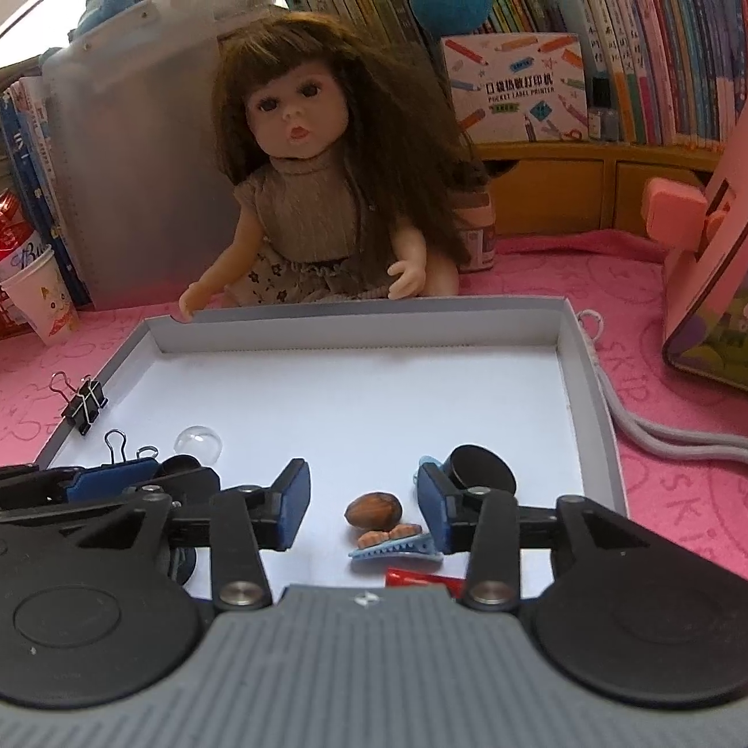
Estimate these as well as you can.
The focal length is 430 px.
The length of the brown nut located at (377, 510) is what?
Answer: 0.9 inches.
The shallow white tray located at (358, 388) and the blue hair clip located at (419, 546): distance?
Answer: 4.4 inches.
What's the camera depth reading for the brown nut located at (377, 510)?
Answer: 6.8 inches.
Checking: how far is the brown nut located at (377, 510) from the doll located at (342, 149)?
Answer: 8.7 inches.
